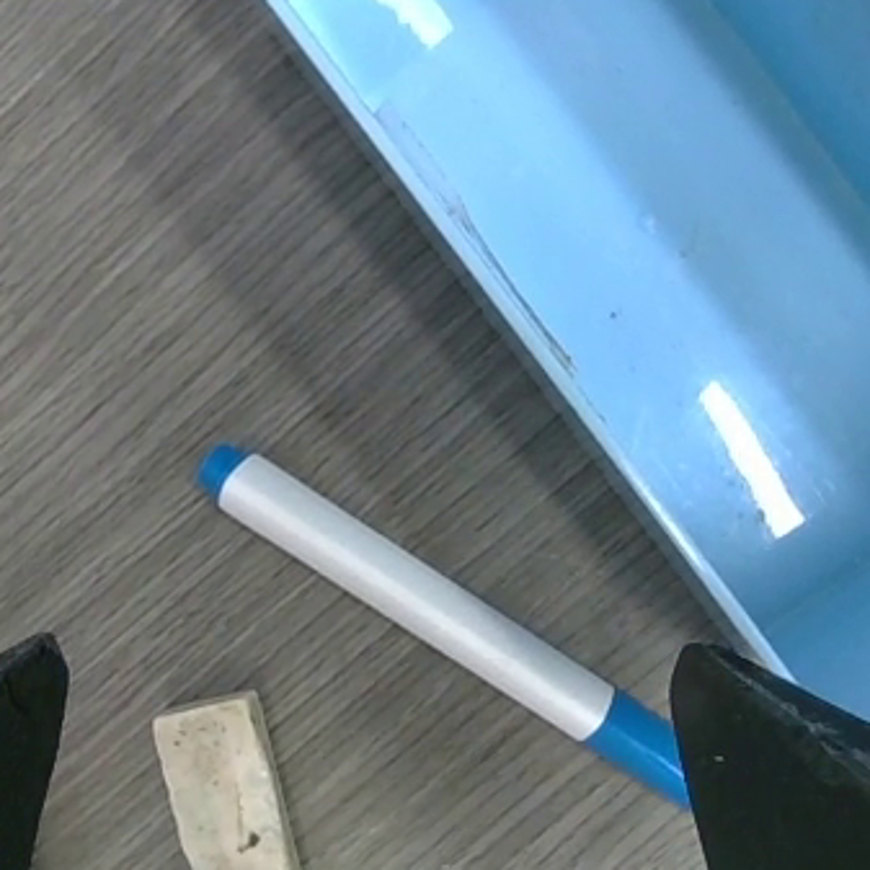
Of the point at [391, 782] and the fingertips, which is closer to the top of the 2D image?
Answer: The fingertips.
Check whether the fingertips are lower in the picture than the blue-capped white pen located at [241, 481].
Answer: Yes.
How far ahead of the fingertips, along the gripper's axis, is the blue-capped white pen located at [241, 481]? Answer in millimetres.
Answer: Roughly 54 mm.
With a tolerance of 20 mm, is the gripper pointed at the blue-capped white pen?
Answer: No.
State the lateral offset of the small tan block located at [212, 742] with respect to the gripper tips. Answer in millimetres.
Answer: Left by 34 mm.
